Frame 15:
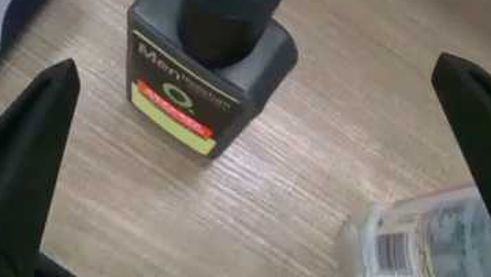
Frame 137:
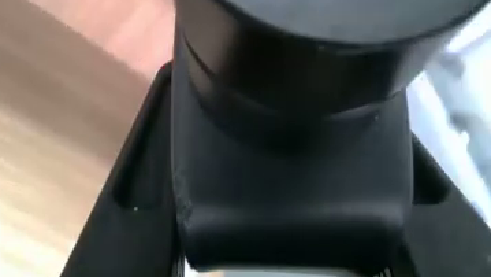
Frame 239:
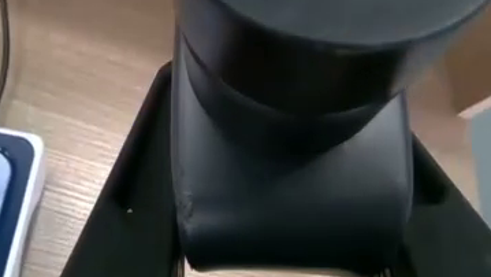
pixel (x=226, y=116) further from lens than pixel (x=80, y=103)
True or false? False
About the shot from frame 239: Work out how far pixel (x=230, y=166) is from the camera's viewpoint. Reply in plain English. Approximately 72mm.
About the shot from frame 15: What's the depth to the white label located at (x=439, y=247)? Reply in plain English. I'd say 184mm.
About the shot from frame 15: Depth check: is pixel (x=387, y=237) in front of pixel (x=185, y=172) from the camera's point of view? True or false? True
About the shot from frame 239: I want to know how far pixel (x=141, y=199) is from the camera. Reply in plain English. About 86mm.
